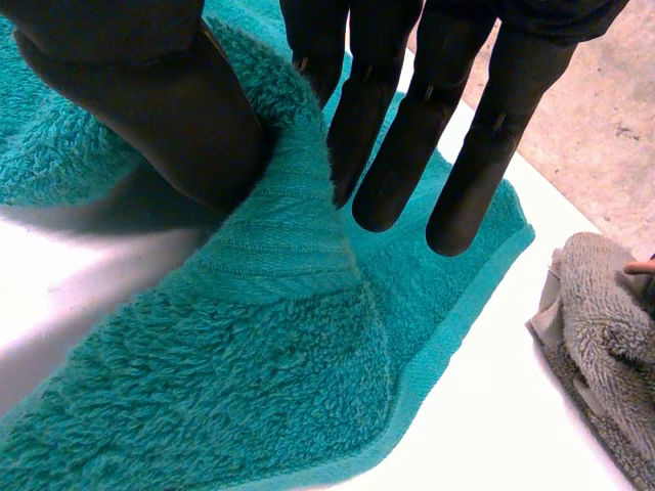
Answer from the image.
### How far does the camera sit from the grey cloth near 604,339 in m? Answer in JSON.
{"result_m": 0.214}

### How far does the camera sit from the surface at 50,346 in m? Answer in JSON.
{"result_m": 0.120}

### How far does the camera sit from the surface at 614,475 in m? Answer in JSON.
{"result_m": 0.217}

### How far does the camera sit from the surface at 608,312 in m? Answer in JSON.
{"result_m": 0.213}

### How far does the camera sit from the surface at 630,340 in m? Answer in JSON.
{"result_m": 0.205}

